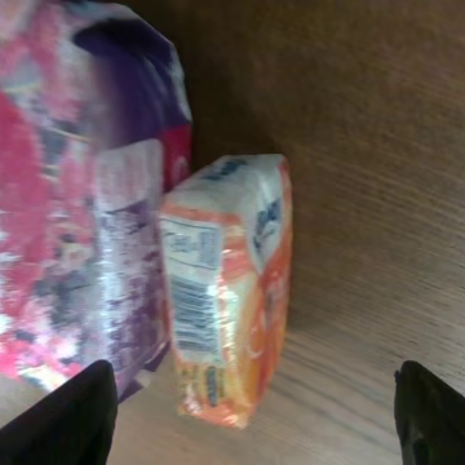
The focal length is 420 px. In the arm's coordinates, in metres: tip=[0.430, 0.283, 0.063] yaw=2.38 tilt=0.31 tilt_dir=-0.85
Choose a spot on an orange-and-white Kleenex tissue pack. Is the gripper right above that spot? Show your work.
Orange-and-white Kleenex tissue pack: at (229, 211)
Going straight down, the gripper lands at: (307, 254)
Error right in the image ~ -0.012 m
Error up in the image ~ 0.033 m
Image right, in the arm's axes = (cos(yaw), sin(yaw)) = (cos(2.38), sin(2.38)) = (-0.724, 0.690)
Image up, in the arm's axes = (-sin(yaw), cos(yaw)) = (-0.690, -0.724)
Move = error right * image right + error up * image up = -0.012 * (-0.724, 0.690) + 0.033 * (-0.690, -0.724) = (-0.014, -0.032) m
Target = tip + move = (0.430, 0.283) + (-0.014, -0.032) = (0.416, 0.251) m
Distance to move = sqrt((-0.014)**2 + (-0.032)**2) = 0.035 m
Lined up (within 0.02 m)? 0.035 >= 0.02, so no
